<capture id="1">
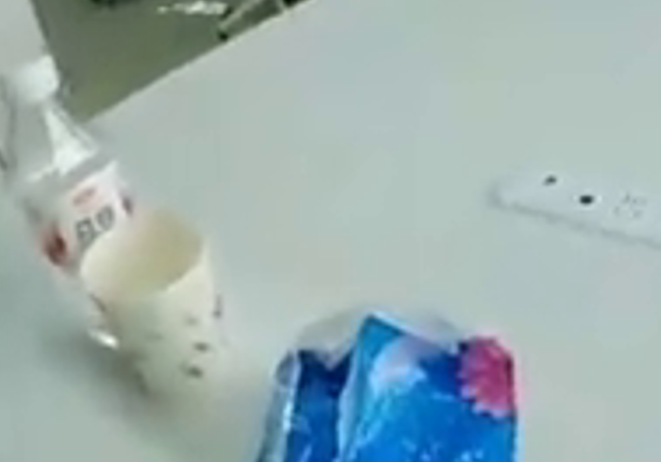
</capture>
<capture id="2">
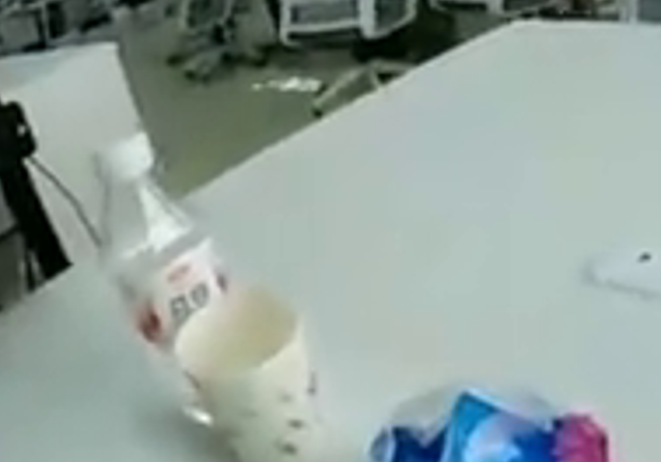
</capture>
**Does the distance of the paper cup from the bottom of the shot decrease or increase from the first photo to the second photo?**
Decrease.

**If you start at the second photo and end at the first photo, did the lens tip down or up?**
Down.

